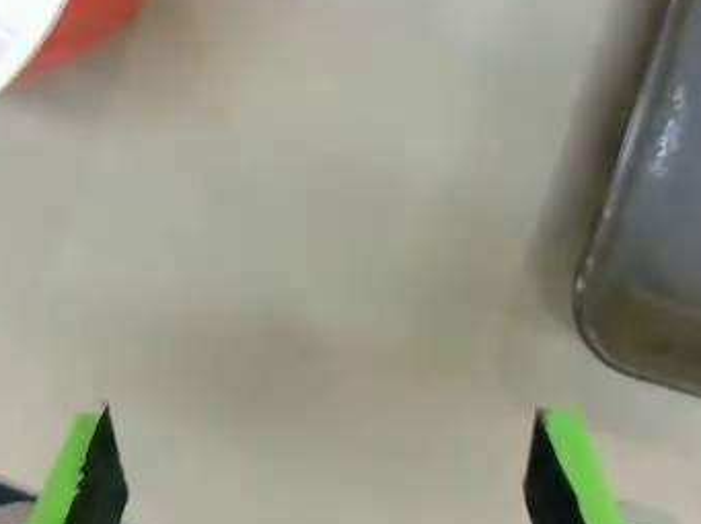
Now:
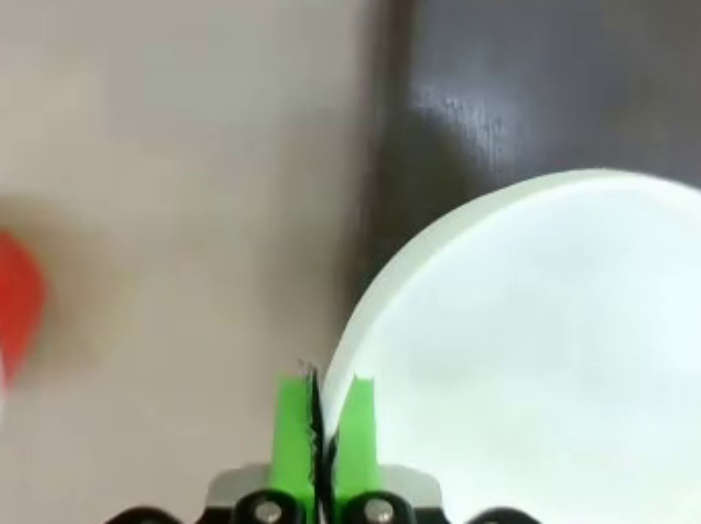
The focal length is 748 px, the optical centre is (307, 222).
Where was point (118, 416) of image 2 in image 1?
[214, 185]
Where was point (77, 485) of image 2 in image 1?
[114, 294]
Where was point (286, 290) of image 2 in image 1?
[531, 35]
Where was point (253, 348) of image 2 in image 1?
[460, 114]
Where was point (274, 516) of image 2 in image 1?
on the gripper
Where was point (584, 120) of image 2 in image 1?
out of view
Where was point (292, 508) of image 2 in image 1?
on the gripper
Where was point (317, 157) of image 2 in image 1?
out of view
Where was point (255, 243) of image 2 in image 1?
out of view
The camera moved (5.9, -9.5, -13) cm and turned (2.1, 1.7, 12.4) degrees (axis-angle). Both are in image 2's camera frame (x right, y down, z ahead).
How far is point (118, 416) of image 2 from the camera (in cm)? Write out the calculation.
Same point in image 1: (214, 185)
Lens distortion: too large to triangulate
Depth by eye: about 36.5 cm
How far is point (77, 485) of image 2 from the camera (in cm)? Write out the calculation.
Same point in image 1: (114, 294)
Lens distortion: too large to triangulate
Depth by eye: about 37.3 cm
